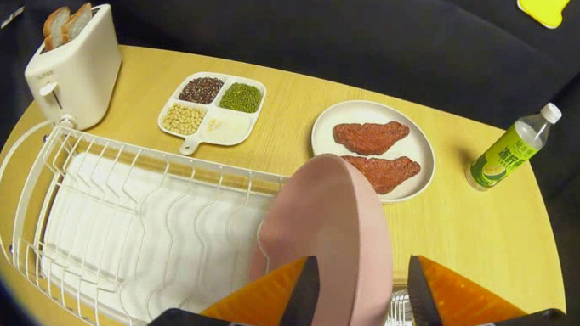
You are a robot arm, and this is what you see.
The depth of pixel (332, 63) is 57 centimetres.
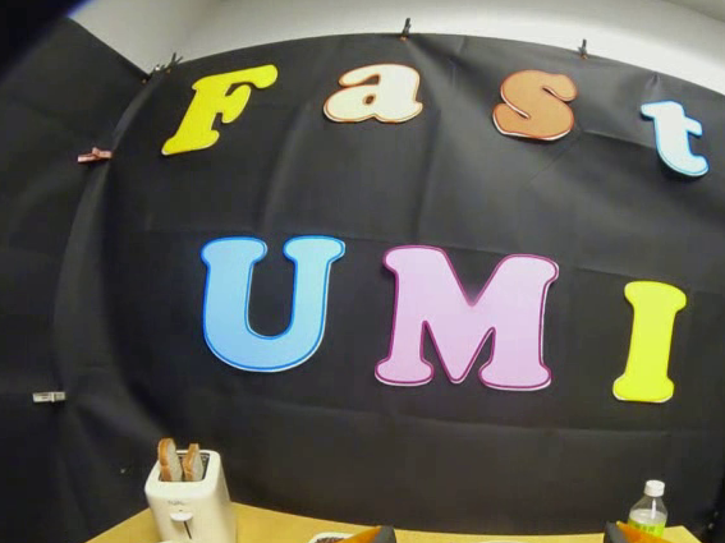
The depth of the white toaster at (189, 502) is 51 centimetres.
